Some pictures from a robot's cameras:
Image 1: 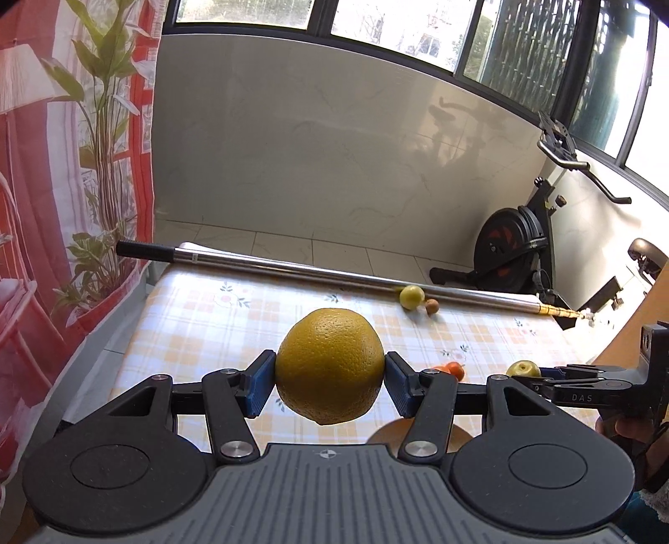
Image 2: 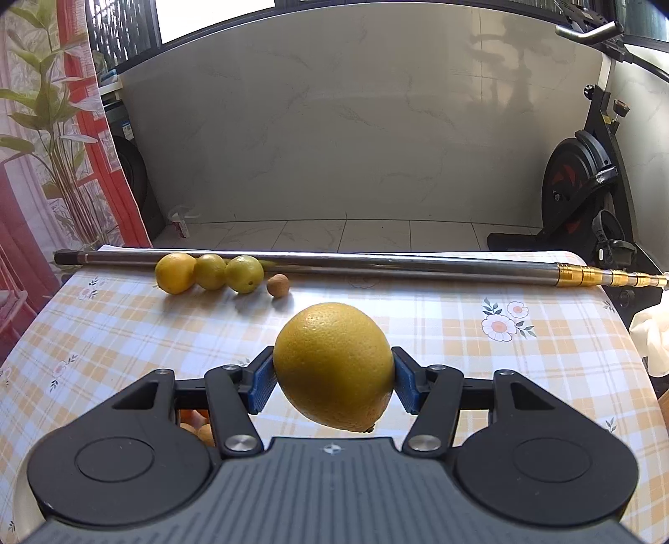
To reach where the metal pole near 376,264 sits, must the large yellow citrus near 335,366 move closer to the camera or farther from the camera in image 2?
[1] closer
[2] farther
2
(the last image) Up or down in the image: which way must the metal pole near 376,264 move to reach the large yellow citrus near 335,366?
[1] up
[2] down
2
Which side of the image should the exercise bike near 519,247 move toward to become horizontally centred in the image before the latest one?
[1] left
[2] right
1
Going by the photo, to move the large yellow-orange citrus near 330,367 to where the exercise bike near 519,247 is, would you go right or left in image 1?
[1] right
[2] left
1
